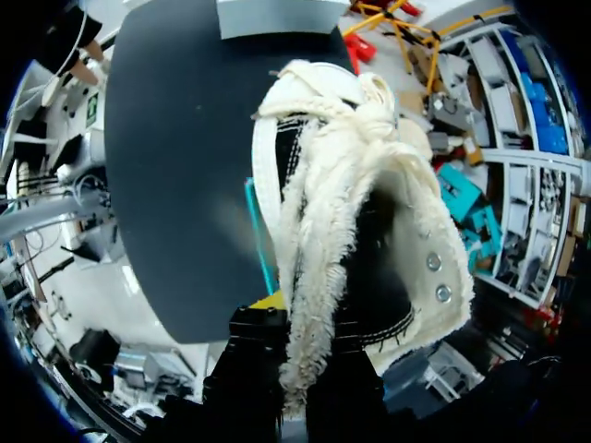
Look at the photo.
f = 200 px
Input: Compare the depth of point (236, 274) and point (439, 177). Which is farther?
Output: Point (439, 177), by depth.
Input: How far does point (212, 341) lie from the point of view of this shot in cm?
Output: 46.5 centimetres.
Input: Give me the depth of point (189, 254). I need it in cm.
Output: About 40.4 centimetres from the camera.
